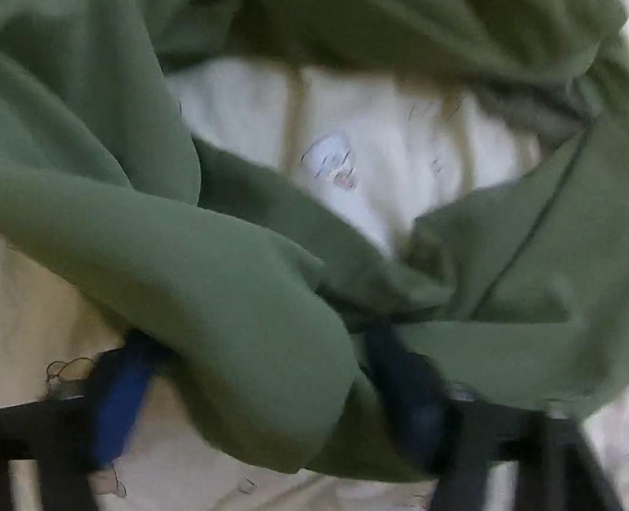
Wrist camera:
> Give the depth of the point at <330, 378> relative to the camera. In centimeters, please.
Somewhere near 9.1cm.
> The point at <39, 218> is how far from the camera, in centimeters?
Close to 6.3cm.
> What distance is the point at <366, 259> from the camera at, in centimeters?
15.4cm from the camera.
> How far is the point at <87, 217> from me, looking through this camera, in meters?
It's about 0.067m away.
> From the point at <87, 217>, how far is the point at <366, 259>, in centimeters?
About 11.2cm, straight-line.
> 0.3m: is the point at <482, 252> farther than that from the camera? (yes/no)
no
